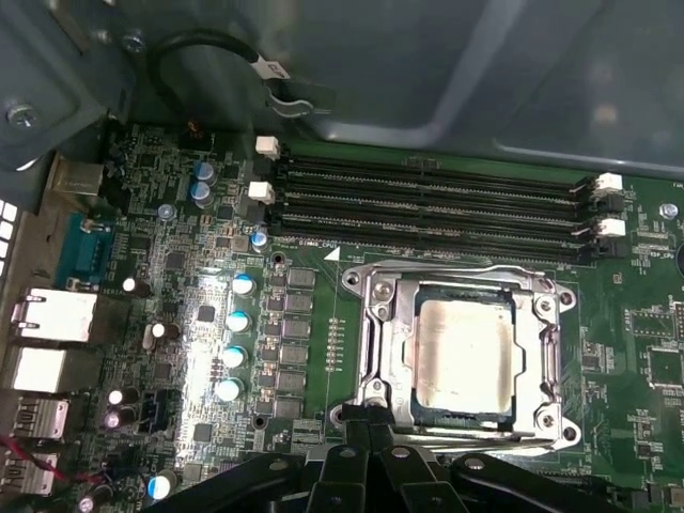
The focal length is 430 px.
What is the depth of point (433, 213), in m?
0.189
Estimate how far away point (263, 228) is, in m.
0.179
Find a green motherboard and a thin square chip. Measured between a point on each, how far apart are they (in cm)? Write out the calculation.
Green motherboard: at (623, 331), depth ≈ 18.5 cm
Thin square chip: at (300, 278), depth ≈ 17.4 cm
Offset in the image plane ≈ 14.4 cm
Depth offset = 18.5 − 17.4 = 1.1 cm
Straight-line distance = √(offset in the image plane² + depth offset²) = √(14.4² + 1.1²) = 14.4 cm
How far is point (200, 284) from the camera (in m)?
0.178
